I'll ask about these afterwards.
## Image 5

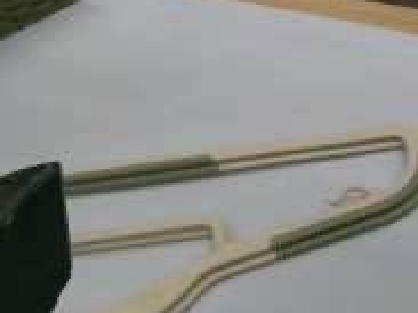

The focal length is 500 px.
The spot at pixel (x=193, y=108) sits 377 millimeters from the camera.
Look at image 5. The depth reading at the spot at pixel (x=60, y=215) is 90 millimeters.
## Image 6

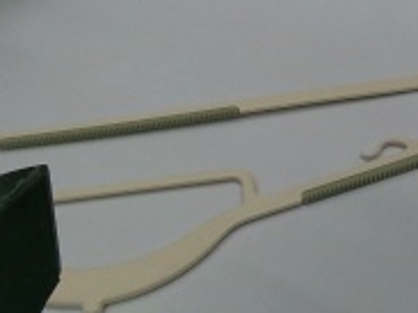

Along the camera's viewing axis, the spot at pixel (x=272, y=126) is 288 millimeters out.
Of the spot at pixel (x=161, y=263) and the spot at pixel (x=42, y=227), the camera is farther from the spot at pixel (x=161, y=263).
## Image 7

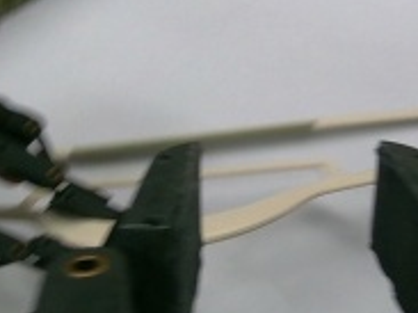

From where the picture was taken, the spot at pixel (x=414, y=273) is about 79 millimeters away.
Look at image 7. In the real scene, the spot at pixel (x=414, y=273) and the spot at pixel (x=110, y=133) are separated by 267 millimeters, point to point.
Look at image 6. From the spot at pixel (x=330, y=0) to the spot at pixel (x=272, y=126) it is 151 millimeters.
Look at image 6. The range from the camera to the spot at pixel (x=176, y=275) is 225 millimeters.
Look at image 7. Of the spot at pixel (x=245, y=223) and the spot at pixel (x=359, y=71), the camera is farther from the spot at pixel (x=359, y=71).
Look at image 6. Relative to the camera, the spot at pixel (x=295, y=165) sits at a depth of 264 millimeters.
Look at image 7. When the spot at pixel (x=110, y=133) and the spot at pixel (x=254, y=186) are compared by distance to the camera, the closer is the spot at pixel (x=254, y=186).
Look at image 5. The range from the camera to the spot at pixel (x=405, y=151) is 310 millimeters.
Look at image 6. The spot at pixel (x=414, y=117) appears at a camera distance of 275 millimeters.
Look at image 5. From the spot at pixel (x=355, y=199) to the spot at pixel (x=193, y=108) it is 147 millimeters.
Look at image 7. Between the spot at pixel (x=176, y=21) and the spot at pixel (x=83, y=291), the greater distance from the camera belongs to the spot at pixel (x=176, y=21).
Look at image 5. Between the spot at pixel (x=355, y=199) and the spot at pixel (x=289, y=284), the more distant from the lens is the spot at pixel (x=355, y=199).
